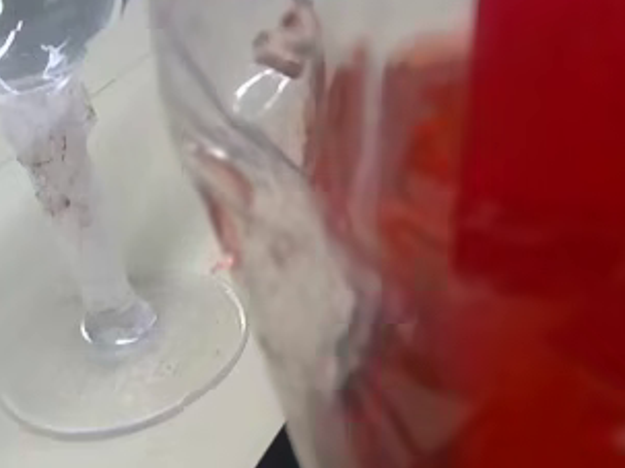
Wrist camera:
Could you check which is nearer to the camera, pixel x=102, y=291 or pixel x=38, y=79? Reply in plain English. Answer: Closer: pixel x=38, y=79
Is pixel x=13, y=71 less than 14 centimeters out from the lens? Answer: No
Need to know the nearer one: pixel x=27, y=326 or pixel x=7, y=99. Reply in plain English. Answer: Pixel x=7, y=99 is closer to the camera.
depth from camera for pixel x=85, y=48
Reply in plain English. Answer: That's 19.9 centimeters.
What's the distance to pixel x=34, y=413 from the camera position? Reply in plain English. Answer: It's about 23.5 centimeters away.
